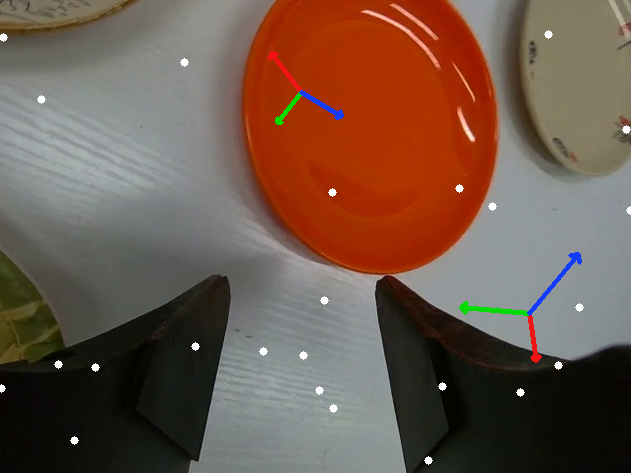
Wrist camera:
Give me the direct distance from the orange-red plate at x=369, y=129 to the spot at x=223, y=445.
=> About 16.9 cm
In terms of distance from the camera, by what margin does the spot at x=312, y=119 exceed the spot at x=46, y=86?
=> About 4.3 cm
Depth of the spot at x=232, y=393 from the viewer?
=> About 17.8 cm
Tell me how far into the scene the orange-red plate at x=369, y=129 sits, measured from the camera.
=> About 19.9 cm
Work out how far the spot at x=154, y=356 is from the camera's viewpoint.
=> About 8.7 cm
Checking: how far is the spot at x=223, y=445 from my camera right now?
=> About 17.8 cm
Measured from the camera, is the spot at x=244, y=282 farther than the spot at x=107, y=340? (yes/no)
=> Yes
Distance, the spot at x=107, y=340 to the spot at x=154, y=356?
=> About 1.2 cm
